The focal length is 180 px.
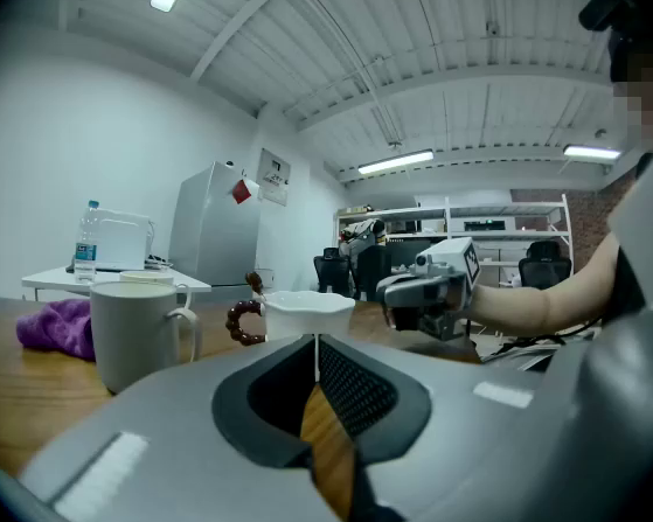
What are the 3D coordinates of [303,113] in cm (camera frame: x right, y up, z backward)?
(-33.8, 212.1, -206.5)

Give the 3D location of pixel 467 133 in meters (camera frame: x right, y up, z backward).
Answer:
(2.254, 2.000, -1.950)

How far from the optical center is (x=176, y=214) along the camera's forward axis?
1.221 metres

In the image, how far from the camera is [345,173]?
11.367 ft

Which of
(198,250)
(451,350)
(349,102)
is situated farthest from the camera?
(349,102)

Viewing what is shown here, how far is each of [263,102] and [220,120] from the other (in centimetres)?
73.0

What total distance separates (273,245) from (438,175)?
3.233m

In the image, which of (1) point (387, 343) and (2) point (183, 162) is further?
(2) point (183, 162)

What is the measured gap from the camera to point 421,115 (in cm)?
183.9

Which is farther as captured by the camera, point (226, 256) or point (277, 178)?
point (277, 178)

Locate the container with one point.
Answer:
(307, 311)

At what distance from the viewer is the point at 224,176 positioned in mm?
1175

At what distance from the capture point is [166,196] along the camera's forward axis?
1.189 metres

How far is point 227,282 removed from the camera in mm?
1267

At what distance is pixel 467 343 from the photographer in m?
0.302

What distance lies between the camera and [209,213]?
1.119 metres

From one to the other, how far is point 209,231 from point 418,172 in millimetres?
3633

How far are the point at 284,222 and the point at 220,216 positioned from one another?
42.58 inches
